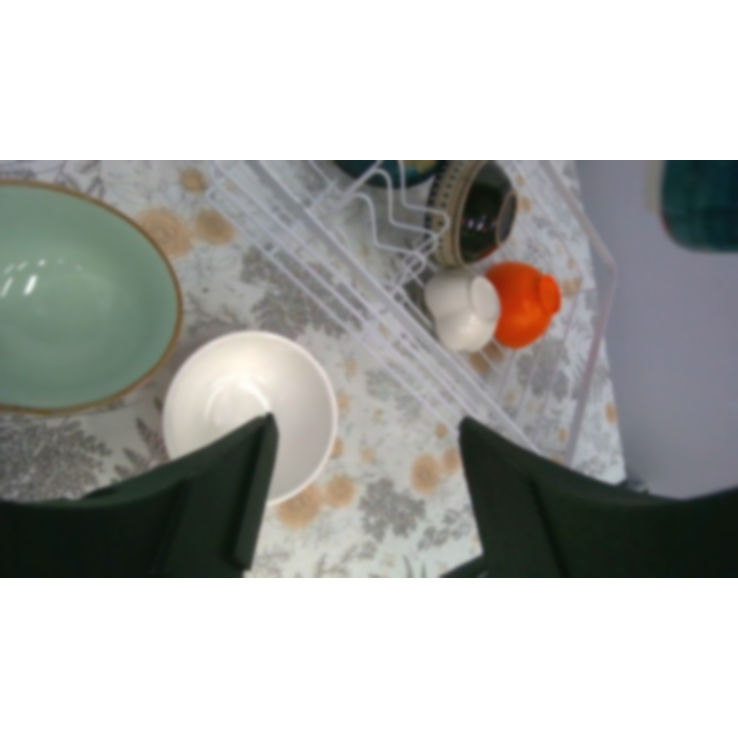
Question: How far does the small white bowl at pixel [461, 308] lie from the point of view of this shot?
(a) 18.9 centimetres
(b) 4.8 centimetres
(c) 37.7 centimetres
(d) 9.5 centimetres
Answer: c

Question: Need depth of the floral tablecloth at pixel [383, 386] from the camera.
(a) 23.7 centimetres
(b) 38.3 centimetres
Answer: b

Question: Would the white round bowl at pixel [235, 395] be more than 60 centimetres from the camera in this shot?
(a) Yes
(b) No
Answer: b

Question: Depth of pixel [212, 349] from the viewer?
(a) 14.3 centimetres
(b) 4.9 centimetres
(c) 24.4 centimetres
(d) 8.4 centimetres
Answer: c

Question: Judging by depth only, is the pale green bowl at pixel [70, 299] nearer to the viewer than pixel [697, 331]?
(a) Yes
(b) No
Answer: a

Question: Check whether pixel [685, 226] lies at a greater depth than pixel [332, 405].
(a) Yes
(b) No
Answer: b

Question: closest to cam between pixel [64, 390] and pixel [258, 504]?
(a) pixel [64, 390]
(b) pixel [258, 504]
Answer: b

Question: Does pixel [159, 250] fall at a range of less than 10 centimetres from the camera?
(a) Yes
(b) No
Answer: b

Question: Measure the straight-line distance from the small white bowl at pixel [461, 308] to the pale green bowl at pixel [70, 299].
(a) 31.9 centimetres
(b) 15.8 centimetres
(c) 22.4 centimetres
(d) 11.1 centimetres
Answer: a

